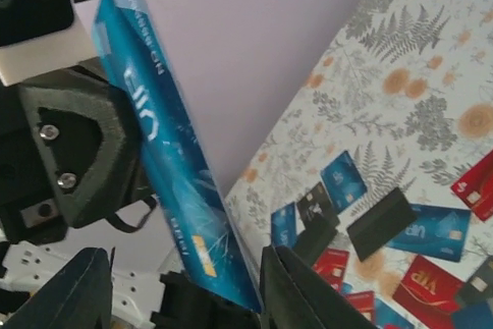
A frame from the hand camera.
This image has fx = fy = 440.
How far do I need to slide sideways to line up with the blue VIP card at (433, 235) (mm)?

right 248 mm

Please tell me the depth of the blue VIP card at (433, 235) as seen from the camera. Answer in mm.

around 445 mm

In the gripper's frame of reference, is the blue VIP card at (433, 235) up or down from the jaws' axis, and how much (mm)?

down 233 mm

